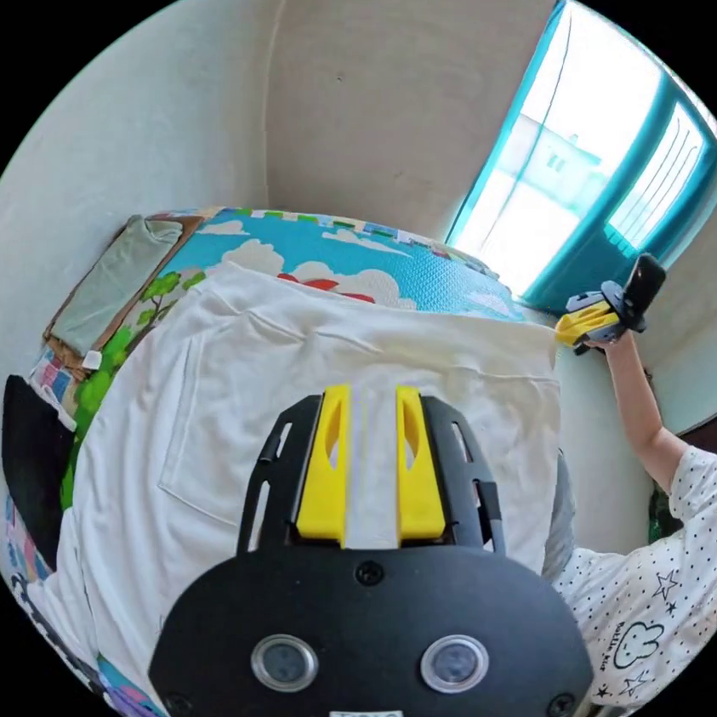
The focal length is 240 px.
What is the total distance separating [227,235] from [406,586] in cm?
56.1

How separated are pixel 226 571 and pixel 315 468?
0.142ft

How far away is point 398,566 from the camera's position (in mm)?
41

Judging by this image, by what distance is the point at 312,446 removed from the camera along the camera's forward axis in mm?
83

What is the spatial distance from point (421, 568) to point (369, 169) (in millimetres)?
1327

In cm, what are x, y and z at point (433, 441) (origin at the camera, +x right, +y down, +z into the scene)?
(2.8, 3.0, 8.3)

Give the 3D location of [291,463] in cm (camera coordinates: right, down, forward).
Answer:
(-2.4, 3.6, 7.6)

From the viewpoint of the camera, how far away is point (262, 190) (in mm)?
1027

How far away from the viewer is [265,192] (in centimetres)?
106.0

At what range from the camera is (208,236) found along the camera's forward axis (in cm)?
41.6

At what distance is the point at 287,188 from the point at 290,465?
1.379 m

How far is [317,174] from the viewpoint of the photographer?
0.991m

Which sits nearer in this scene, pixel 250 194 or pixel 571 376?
pixel 250 194

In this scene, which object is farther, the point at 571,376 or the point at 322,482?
the point at 571,376

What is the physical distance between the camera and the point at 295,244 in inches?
16.12

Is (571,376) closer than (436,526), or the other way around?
(436,526)

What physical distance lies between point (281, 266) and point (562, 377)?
6.150 feet

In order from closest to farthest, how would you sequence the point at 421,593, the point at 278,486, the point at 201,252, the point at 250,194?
the point at 421,593 → the point at 278,486 → the point at 201,252 → the point at 250,194

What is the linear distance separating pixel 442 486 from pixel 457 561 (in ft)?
0.088

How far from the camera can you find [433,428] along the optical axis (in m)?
0.088

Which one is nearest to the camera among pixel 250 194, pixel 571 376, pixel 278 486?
pixel 278 486

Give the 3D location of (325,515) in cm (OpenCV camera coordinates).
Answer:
(-1.0, 4.5, 6.0)

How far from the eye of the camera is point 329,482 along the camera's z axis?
0.070 meters
